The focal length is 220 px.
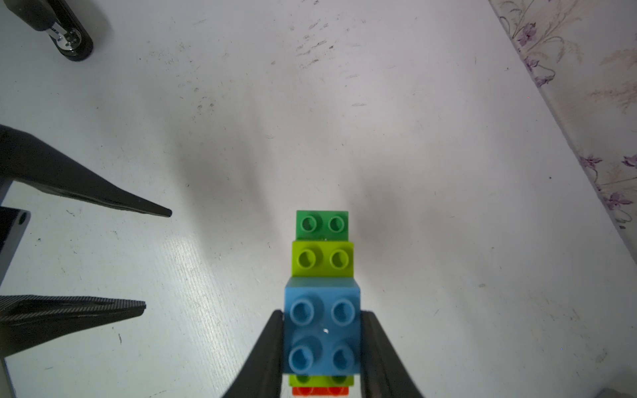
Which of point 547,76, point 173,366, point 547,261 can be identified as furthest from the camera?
point 547,76

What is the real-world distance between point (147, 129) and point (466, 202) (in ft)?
1.276

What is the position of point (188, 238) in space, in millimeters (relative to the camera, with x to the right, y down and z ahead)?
(-151, 44, 255)

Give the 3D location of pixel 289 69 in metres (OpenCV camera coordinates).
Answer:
(-0.039, -0.147, 0.276)

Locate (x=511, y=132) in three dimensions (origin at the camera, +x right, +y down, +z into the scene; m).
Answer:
(0.236, -0.075, 0.276)

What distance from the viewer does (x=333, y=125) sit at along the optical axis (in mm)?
271

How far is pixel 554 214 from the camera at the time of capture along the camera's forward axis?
26.9cm

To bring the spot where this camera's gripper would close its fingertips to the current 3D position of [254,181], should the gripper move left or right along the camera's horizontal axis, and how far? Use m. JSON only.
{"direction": "left", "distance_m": 0.078}

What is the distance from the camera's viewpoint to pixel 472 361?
251mm

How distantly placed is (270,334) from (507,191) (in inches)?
12.32

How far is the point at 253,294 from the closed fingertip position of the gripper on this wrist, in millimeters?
181

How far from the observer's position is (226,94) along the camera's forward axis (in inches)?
10.66

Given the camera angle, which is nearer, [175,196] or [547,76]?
[175,196]

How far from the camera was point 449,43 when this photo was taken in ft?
0.934

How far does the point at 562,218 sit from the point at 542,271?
66 millimetres

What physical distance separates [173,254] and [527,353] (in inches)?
16.37

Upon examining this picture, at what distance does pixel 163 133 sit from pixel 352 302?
28.9 centimetres

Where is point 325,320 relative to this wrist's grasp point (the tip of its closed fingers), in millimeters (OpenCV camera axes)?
(1, -8, -11)

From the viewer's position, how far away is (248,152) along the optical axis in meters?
0.265

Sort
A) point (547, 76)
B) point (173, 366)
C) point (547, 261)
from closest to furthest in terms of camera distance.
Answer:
point (173, 366), point (547, 261), point (547, 76)

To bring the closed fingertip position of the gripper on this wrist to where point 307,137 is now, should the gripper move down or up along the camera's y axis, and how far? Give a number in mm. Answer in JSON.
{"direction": "up", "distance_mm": 118}

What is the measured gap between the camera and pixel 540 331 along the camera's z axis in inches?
10.08

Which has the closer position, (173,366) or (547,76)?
(173,366)

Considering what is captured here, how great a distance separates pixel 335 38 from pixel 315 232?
265 millimetres

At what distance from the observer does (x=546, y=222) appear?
267mm

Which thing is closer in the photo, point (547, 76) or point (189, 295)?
point (189, 295)

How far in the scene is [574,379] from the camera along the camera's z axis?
252 millimetres
